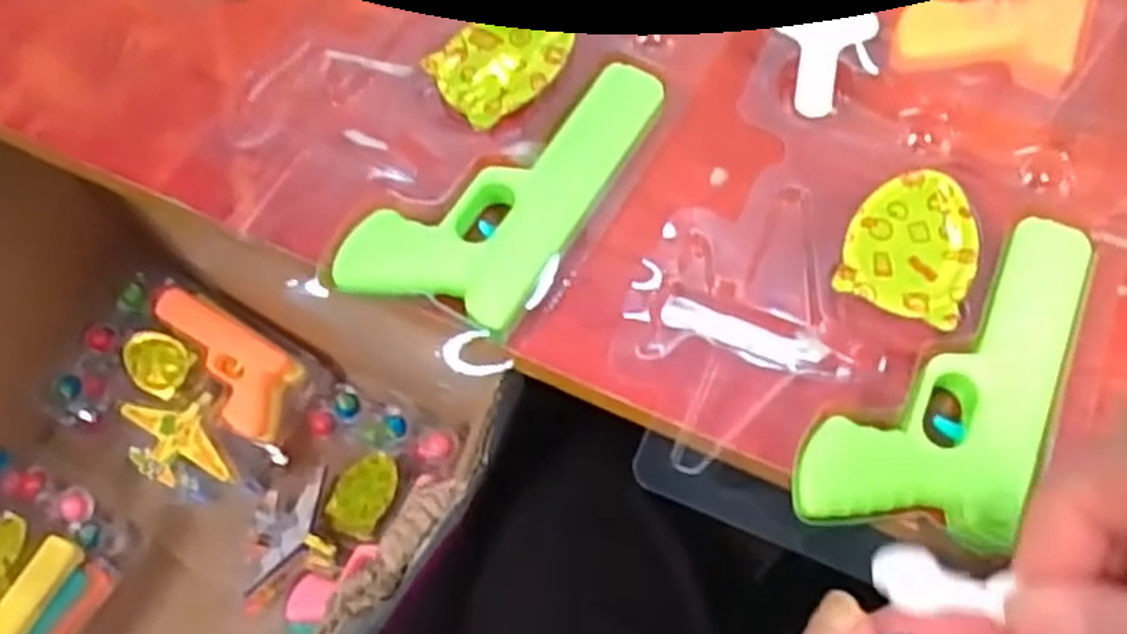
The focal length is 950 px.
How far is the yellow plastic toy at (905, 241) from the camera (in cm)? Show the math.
Opposite edges: (940, 171), (890, 314)
Physical size ≈ 4.8 cm
Apparent size = sqrt((940 - 890)^2 + (314 - 171)^2) = 151 px
Depth = focal length * physical size / apparent size = 950 * 4.8 / 151 = 30.2 cm
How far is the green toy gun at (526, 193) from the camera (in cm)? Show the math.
Opposite edges: (336, 287), (663, 84)
Physical size ≈ 12.9 cm
Apparent size = sqrt((663 - 336)^2 + (287 - 84)^2) = 385 px
Depth = focal length * physical size / apparent size = 950 * 12.9 / 385 = 31.8 cm
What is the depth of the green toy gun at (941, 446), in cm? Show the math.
Opposite edges: (1045, 219), (960, 546)
Physical size ≈ 10.2 cm
Apparent size = sqrt((1045 - 960)^2 + (546 - 219)^2) = 338 px
Depth = focal length * physical size / apparent size = 950 * 10.2 / 338 = 28.7 cm
